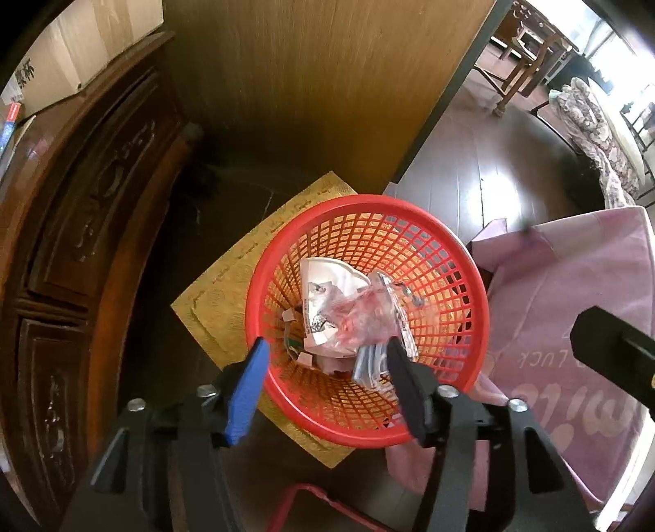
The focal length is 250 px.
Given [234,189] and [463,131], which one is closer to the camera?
[234,189]

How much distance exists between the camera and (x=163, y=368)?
0.455m

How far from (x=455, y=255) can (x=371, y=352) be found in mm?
125

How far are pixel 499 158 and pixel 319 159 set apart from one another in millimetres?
789

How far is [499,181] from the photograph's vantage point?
720 mm

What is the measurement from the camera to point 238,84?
1.034ft

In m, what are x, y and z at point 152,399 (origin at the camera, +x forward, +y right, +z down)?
(0.434, -0.413, 0.284)

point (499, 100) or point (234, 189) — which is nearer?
point (234, 189)

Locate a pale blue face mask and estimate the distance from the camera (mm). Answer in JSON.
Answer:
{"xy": [368, 366], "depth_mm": 230}

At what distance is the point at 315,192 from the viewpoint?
1.354ft

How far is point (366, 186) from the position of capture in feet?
1.763

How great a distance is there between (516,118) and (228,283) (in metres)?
1.616

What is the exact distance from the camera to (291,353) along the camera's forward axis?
260 mm

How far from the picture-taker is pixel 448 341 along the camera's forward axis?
0.237 m

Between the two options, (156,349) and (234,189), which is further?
(234,189)

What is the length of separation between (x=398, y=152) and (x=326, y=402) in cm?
42.1

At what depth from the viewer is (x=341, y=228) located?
241 mm

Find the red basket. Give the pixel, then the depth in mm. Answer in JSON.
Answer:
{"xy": [470, 286], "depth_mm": 214}

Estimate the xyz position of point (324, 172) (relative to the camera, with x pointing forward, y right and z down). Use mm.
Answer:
(526, -10, -234)

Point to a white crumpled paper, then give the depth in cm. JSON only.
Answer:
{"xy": [327, 282], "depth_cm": 23.7}
